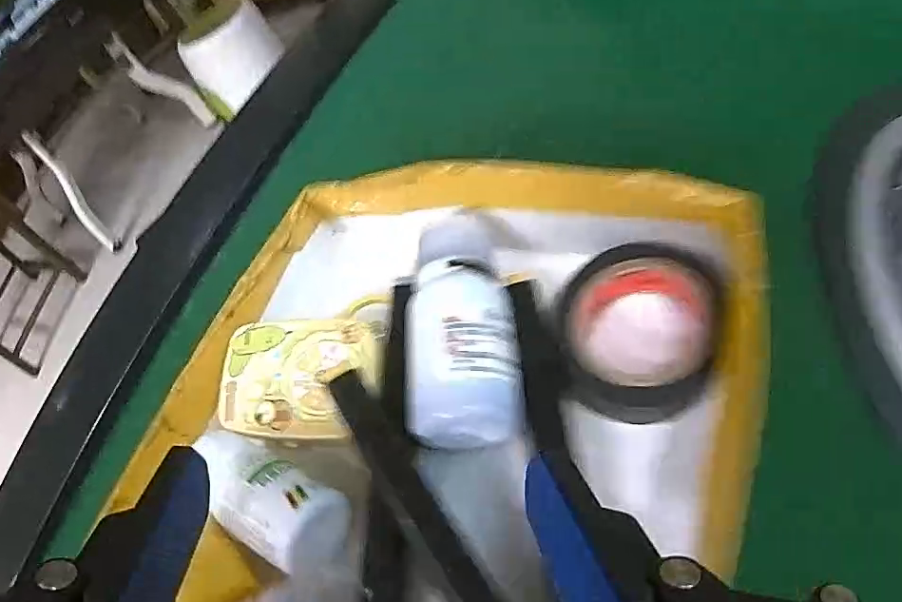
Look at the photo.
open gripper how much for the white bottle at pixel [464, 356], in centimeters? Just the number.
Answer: 3
